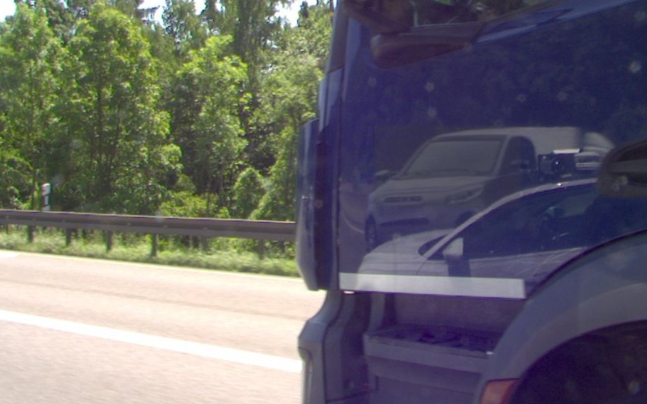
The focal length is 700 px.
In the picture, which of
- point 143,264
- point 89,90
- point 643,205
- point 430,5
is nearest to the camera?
point 643,205

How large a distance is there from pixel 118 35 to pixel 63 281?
2251 centimetres

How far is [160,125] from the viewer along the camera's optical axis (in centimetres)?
3314

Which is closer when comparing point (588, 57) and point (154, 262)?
point (588, 57)

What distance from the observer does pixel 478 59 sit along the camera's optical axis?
6.23 ft

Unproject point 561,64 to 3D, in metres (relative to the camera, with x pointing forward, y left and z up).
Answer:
(1.71, -0.61, 0.33)

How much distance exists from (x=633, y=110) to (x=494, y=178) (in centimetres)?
41

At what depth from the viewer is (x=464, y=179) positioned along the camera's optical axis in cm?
192

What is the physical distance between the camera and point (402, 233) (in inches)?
80.8

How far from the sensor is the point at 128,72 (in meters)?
31.2

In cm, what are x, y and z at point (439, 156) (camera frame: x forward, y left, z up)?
(195, -33, 12)

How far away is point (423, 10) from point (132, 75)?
99.2 feet

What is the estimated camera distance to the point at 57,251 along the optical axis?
14.5 m

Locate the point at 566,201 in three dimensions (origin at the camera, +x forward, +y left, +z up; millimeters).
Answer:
(1722, -616, 1)

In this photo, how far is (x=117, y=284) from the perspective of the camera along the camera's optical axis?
33.2ft

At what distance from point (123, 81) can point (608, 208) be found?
99.6ft

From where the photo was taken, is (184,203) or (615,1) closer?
(615,1)

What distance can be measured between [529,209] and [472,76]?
391 mm

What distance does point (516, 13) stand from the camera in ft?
6.40

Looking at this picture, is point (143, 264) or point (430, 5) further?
point (143, 264)

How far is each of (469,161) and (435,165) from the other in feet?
0.36

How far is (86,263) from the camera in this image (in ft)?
41.0

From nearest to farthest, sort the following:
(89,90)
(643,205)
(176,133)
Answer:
(643,205)
(89,90)
(176,133)
